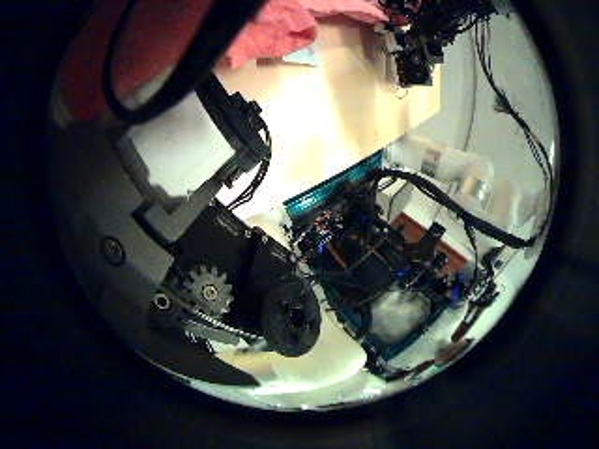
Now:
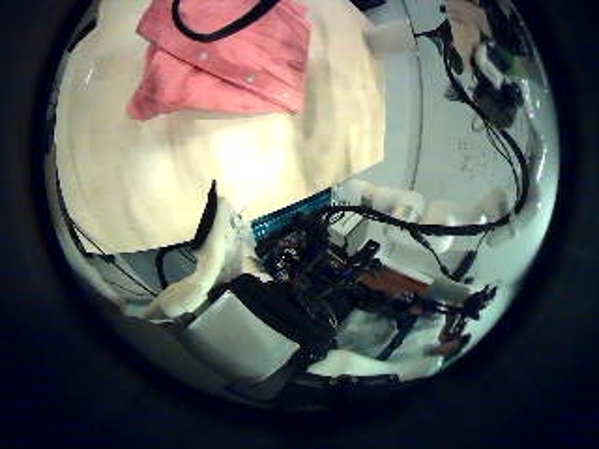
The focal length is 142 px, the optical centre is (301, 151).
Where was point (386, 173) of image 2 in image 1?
[438, 127]
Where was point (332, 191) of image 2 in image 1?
[383, 152]
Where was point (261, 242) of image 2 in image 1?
[297, 219]
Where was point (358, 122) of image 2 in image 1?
hidden
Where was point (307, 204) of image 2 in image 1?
[357, 169]
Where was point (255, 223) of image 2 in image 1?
[289, 200]
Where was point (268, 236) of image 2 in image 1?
[307, 211]
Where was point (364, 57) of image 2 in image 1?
out of view
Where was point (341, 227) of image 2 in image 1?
[387, 187]
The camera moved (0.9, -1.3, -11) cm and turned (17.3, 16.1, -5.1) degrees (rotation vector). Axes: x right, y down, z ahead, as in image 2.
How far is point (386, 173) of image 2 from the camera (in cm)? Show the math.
Match in image 1: (438, 127)
Lens distortion: too large to triangulate
Estimated depth: about 113.7 cm
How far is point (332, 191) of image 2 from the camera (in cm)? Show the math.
Match in image 1: (383, 152)
Lens distortion: too large to triangulate
Estimated depth: about 53.7 cm
